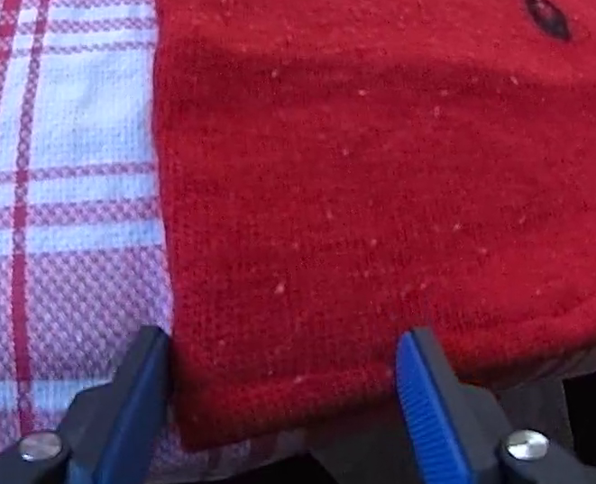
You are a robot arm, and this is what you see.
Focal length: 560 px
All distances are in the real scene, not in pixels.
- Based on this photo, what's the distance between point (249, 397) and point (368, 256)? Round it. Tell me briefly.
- About 4 cm apart.
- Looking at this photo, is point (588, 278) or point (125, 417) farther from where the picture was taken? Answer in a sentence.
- Point (588, 278), it's more distant.
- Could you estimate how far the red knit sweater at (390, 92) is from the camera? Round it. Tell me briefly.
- Estimated at 15 cm.
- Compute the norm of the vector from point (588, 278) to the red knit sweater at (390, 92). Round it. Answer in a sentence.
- I get 8 cm.
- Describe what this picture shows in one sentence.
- A two-fingered gripper with blue pads is poised over the edge of a red knit fabric item lying on a red-and-white plaid cloth.
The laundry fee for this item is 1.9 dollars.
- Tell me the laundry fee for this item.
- The laundry fee is 1.9 dollars.
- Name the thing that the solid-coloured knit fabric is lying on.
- A plaid cloth
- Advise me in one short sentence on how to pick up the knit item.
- Pinch its edge gently and lift slowly so the knit doesn't snag or stretch.
